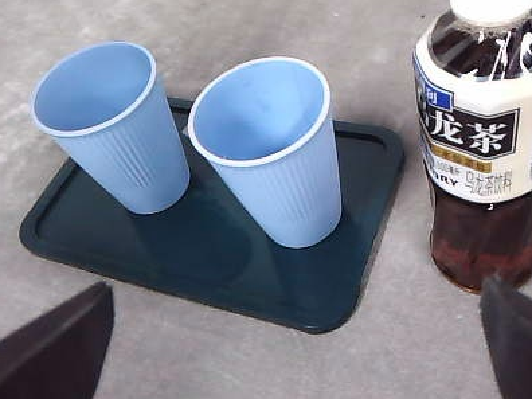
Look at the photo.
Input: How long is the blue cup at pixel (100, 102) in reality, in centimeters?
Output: 11.7 centimeters
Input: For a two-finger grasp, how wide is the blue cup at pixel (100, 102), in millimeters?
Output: 70 millimeters
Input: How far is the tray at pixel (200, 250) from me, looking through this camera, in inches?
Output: 16.2 inches
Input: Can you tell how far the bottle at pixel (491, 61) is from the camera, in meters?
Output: 0.230 meters
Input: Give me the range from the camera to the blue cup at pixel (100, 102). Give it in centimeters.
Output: 42.2 centimeters
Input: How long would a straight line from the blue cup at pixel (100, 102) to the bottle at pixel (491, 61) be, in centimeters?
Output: 28.5 centimeters
